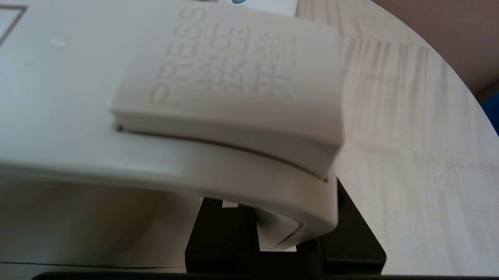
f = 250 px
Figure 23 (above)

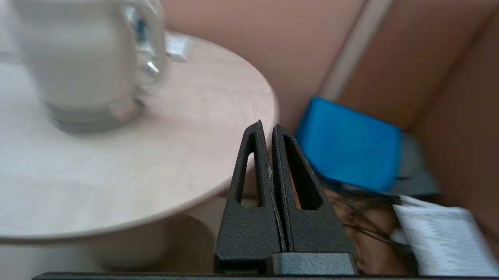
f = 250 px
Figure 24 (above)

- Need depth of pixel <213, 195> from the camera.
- Maybe 0.328m.
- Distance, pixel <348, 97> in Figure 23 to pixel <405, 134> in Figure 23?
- The distance is about 0.062m.
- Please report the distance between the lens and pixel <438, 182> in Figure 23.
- Estimated at 0.217m.
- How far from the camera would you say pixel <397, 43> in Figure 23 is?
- I'd say 0.277m.
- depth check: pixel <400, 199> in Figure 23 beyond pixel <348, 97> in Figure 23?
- no
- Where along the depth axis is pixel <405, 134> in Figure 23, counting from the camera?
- Pixel <405, 134> in Figure 23 sits about 0.234m away.
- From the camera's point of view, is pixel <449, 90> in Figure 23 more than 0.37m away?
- no
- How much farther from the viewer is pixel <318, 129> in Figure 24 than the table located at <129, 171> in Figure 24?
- That's about 0.430m.
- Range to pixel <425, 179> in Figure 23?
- Around 0.219m.
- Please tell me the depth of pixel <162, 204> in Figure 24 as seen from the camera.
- Its depth is about 0.305m.
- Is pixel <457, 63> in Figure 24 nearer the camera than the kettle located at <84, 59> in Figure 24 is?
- no
